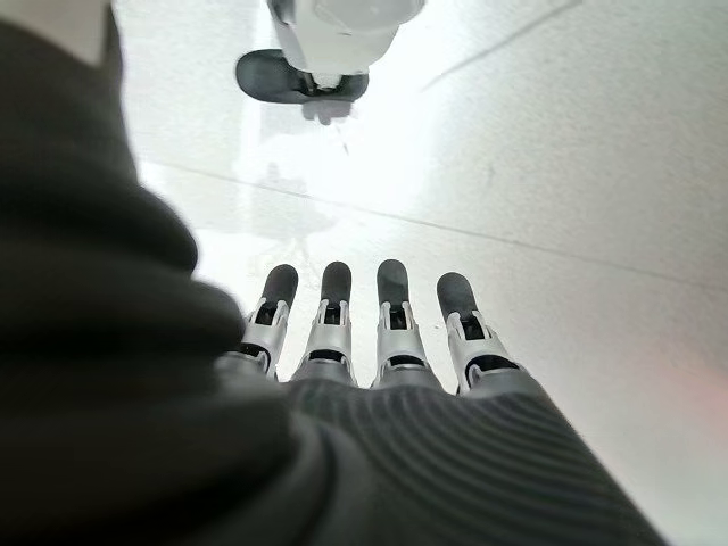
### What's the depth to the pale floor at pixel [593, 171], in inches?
It's roughly 20.5 in from the lens.

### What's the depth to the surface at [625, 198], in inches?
It's roughly 20.9 in from the lens.

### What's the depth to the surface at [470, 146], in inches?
It's roughly 20.4 in from the lens.

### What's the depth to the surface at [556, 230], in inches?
It's roughly 22.0 in from the lens.

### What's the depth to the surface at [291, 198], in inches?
It's roughly 21.9 in from the lens.

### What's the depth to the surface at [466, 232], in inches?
It's roughly 22.5 in from the lens.

